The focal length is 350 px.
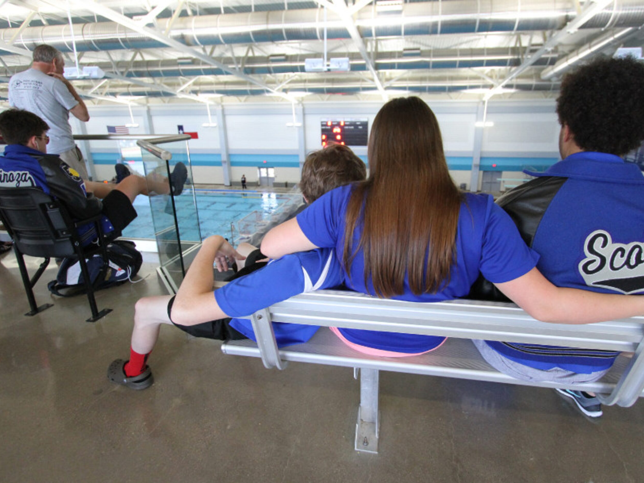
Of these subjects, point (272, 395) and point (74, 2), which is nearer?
point (272, 395)

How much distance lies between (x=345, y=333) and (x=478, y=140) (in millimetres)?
14953

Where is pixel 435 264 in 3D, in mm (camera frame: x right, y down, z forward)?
(292, 59, 871)

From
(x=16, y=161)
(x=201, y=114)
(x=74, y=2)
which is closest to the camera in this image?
(x=16, y=161)

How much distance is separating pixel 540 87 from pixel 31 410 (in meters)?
14.5

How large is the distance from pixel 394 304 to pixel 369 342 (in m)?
0.28

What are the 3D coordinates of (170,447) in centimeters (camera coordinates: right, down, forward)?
(-58, 80, 138)

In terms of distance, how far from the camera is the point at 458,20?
5.63 meters

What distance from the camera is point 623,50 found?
3.48m

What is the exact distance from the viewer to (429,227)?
84 cm

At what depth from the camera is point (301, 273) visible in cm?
98

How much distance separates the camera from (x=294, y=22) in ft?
20.6

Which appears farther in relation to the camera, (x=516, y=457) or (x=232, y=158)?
(x=232, y=158)

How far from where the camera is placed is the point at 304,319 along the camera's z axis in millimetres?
1053

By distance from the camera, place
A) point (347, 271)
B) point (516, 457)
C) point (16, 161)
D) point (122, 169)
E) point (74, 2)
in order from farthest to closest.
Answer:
point (74, 2) > point (122, 169) > point (16, 161) > point (516, 457) > point (347, 271)

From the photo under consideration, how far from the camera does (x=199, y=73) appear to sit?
10.7 metres

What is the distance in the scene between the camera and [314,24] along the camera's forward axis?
622 centimetres

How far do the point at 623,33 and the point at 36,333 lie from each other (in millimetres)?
8913

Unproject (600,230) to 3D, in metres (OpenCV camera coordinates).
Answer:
(0.72, -0.03, 0.85)

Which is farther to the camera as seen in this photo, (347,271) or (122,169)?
(122,169)

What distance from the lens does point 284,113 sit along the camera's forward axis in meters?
15.9

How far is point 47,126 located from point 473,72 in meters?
11.7

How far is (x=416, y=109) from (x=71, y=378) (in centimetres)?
199
